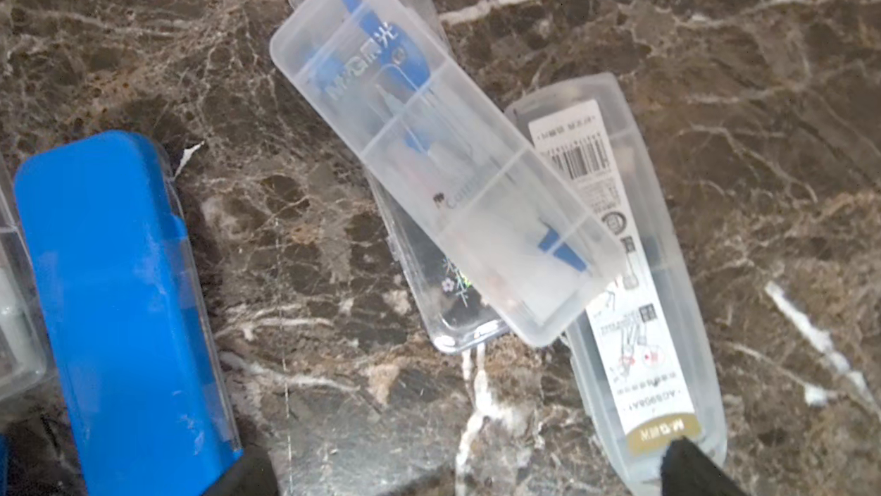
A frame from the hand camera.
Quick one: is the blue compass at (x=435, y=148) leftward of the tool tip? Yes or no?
Yes.
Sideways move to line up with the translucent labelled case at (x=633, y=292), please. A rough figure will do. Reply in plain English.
I need to move sideways to line up with the translucent labelled case at (x=633, y=292), and the move is 2 inches right.
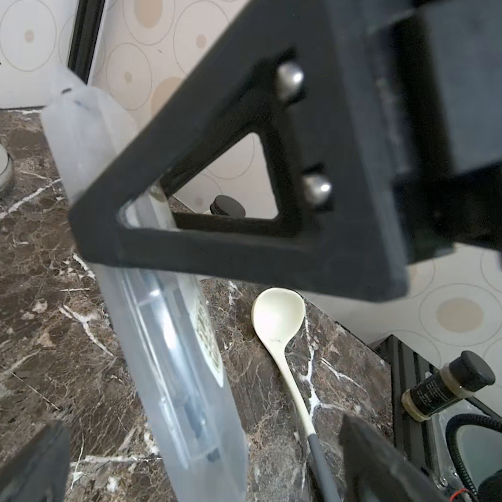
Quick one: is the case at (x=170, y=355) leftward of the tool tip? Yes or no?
Yes.
